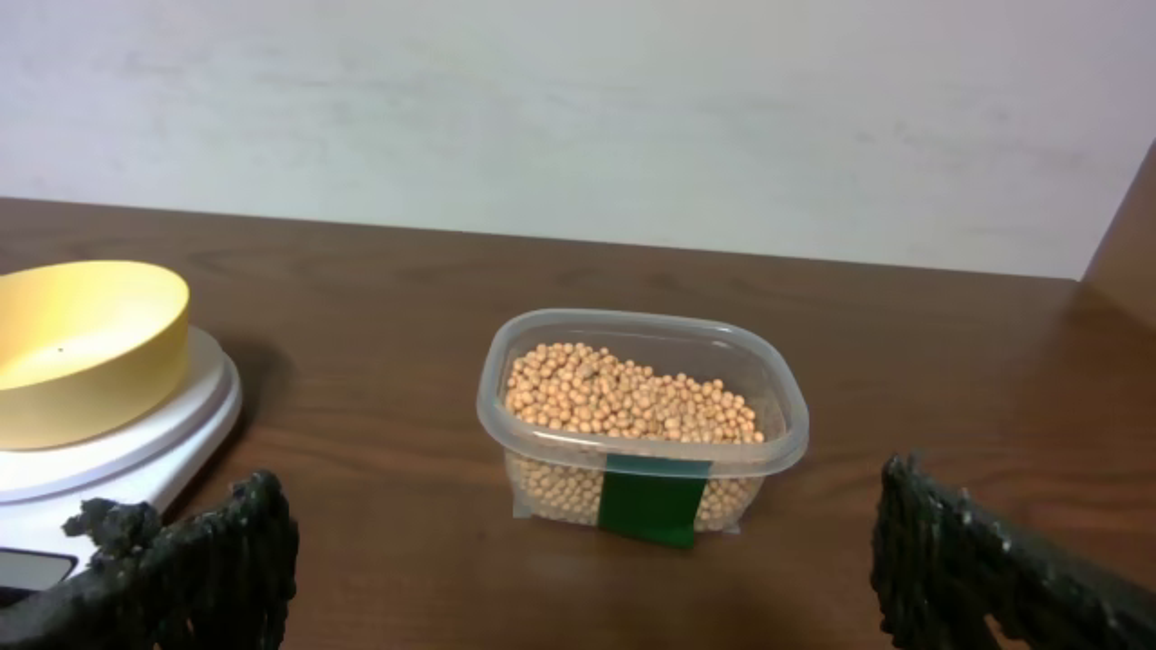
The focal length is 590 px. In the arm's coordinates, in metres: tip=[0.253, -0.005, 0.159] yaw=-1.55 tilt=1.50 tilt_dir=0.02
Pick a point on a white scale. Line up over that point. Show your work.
White scale: pixel (130, 466)
Where the gripper would land: below the picture
Error right in the picture ≈ -0.205 m
Error up in the picture ≈ 0.141 m
Picture right, in the arm's axes = (cos(yaw), sin(yaw)) = (cos(-1.55), sin(-1.55)) = (0.021, -1.000)
Picture up, in the arm's axes = (-sin(yaw), cos(yaw)) = (1.000, 0.021)
Move = error right · picture right + error up · picture up = -0.205 · (0.021, -1.000) + 0.141 · (1.000, 0.021) = (0.137, 0.208) m
New position = tip + move = (0.253, -0.005) + (0.137, 0.208) = (0.390, 0.203) m
Distance to move = √(0.137² + 0.208²) = 0.249 m
Lined up before the move (within 0.02 m)? 0.249 ≥ 0.02, so no
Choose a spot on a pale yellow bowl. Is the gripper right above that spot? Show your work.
Pale yellow bowl: pixel (94, 315)
Where the gripper would land: below the picture
Error right in the picture ≈ -0.268 m
Error up in the picture ≈ 0.222 m
Picture right, in the arm's axes = (cos(yaw), sin(yaw)) = (cos(-1.55), sin(-1.55)) = (0.021, -1.000)
Picture up, in the arm's axes = (-sin(yaw), cos(yaw)) = (1.000, 0.021)
Move = error right · picture right + error up · picture up = -0.268 · (0.021, -1.000) + 0.222 · (1.000, 0.021) = (0.216, 0.273) m
New position = tip + move = (0.253, -0.005) + (0.216, 0.273) = (0.469, 0.268) m
Distance to move = √(0.216² + 0.273²) = 0.348 m
Lined up (within 0.02 m)? 0.348 ≥ 0.02, so no
